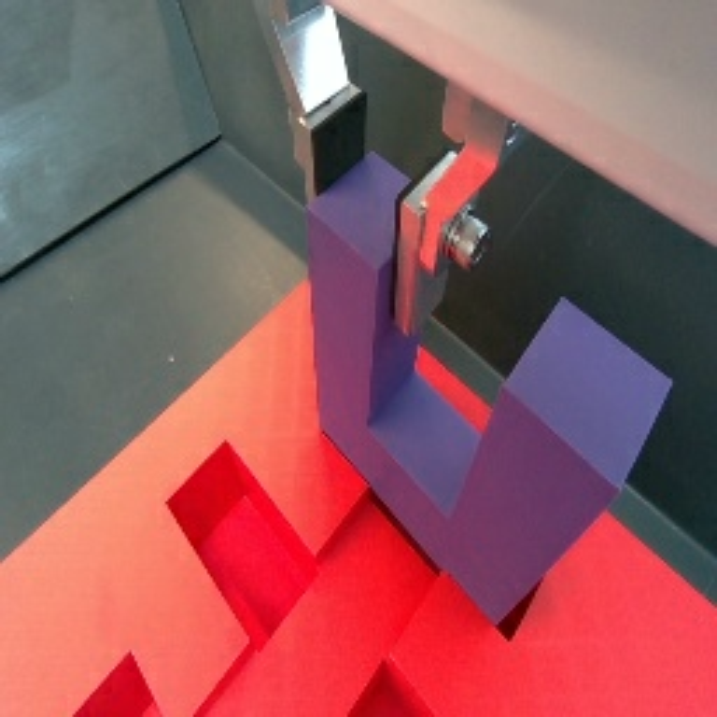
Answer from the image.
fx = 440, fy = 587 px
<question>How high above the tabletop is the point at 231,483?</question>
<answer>1.0 inches.</answer>
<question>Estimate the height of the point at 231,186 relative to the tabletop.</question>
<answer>0.0 inches.</answer>
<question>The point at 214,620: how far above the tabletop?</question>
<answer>2.1 inches.</answer>
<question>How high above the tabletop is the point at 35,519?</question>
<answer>0.0 inches.</answer>
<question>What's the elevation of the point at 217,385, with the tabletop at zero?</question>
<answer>2.1 inches.</answer>
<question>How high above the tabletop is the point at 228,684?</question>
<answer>1.8 inches.</answer>
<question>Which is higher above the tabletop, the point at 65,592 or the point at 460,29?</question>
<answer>The point at 460,29.</answer>
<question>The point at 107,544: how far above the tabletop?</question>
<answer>2.1 inches.</answer>
